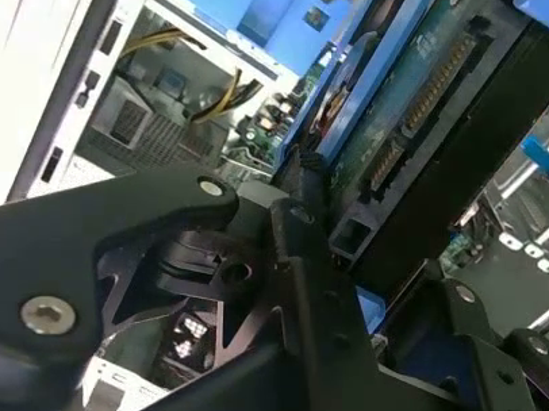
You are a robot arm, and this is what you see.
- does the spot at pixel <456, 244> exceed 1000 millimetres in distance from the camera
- No.
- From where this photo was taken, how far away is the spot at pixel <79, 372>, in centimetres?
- 6.7 centimetres.
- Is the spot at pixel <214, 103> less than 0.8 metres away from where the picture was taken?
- Yes.
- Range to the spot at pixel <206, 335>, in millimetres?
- 461 millimetres.
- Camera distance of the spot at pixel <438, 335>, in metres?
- 0.108 metres.
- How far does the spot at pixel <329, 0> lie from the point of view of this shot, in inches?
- 10.6 inches.
